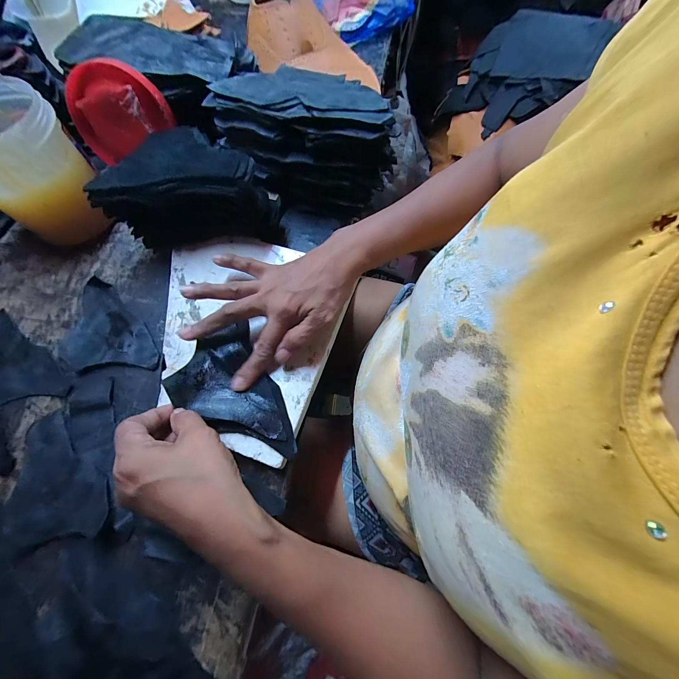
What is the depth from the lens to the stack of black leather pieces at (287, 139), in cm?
36.1
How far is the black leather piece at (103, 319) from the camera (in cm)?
33.3
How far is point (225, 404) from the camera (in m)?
0.265
